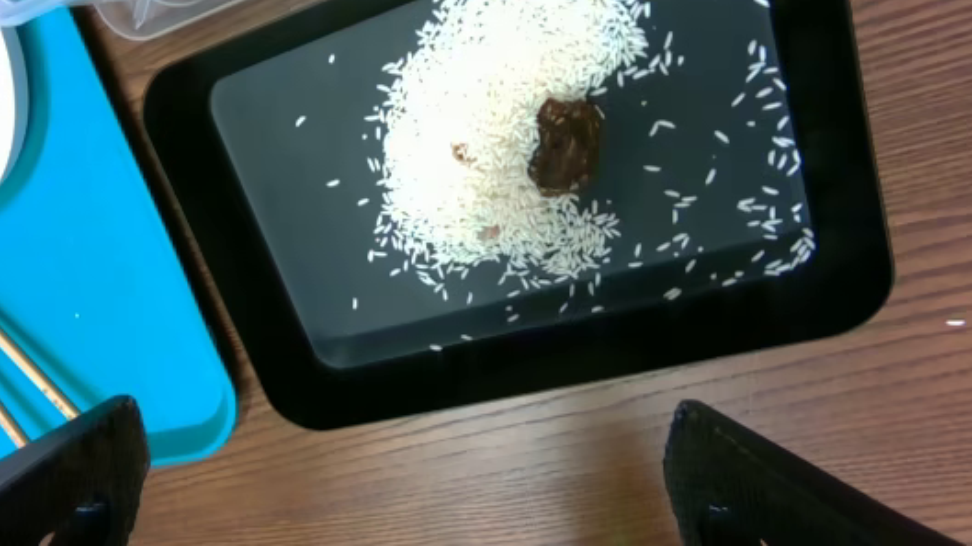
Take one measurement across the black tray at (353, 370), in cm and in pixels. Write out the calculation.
Real span ≈ 28.7 cm
Edges: (184, 208), (858, 86)
Span in pixels = √((858 − 184)² + (208 − 86)²) = 685 px
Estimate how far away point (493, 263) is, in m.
0.289
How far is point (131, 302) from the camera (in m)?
0.343
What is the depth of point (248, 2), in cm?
27.6
